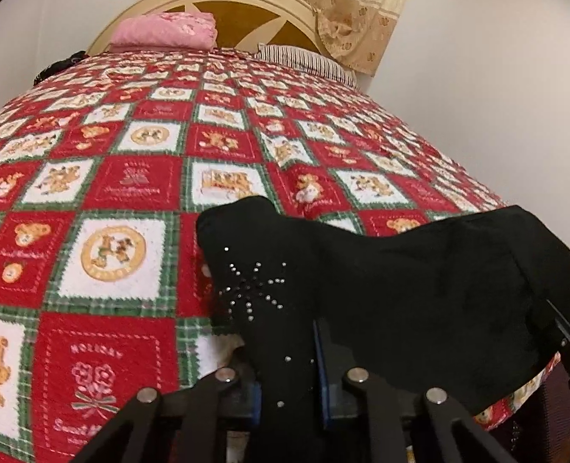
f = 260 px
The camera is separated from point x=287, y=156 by 13 inches.
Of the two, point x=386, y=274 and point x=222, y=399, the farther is point x=386, y=274.
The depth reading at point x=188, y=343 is 5 inches.
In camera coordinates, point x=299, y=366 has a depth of 4 inches.
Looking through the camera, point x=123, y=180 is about 9 inches away.
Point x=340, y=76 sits 52 inches from the camera.
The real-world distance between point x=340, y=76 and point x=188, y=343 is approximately 62 inches.
